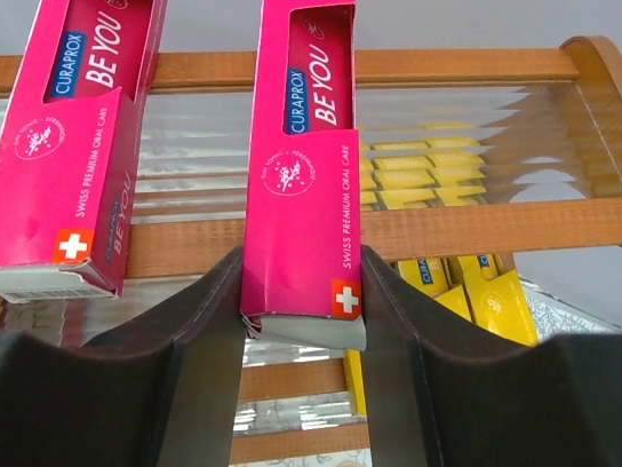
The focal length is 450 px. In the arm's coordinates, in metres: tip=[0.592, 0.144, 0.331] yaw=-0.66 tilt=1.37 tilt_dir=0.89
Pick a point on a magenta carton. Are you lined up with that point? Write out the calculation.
Magenta carton: pixel (53, 221)
Where the gripper would land, going straight down: (302, 255)
Offset right in the image ≈ -0.071 m
Offset up in the image ≈ -0.002 m
Image right, in the arm's axes = (cos(yaw), sin(yaw)) = (cos(-0.66), sin(-0.66)) = (0.790, -0.613)
Image up, in the arm's axes = (-sin(yaw), cos(yaw)) = (0.613, 0.790)
Move = offset right · image right + offset up · image up = -0.071 · (0.790, -0.613) + (-0.002) · (0.613, 0.790) = (-0.057, 0.042) m
Goal = tip + move = (0.592, 0.144) + (-0.057, 0.042) = (0.535, 0.186) m
Length of the move = √((-0.057)² + 0.042²) = 0.071 m
Lined up (within 0.02 m)? 0.071 ≥ 0.02, so no
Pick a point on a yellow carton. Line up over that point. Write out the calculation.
Yellow carton: pixel (424, 275)
Where the gripper would land, going straight down: (302, 255)
Offset right in the image ≈ 0.084 m
Offset up in the image ≈ 0.035 m (as if seen from straight overhead; perspective puts the point's pixel below the landing spot)
Image right, in the arm's axes = (cos(yaw), sin(yaw)) = (cos(-0.66), sin(-0.66)) = (0.790, -0.613)
Image up, in the arm's axes = (-sin(yaw), cos(yaw)) = (0.613, 0.790)
Move = offset right · image right + offset up · image up = 0.084 · (0.790, -0.613) + 0.035 · (0.613, 0.790) = (0.088, -0.024) m
Goal = tip + move = (0.592, 0.144) + (0.088, -0.024) = (0.680, 0.120) m
Length of the move = √(0.088² + (-0.024)²) = 0.091 m
Lined up already (within 0.02 m)? 0.091 ≥ 0.02, so no
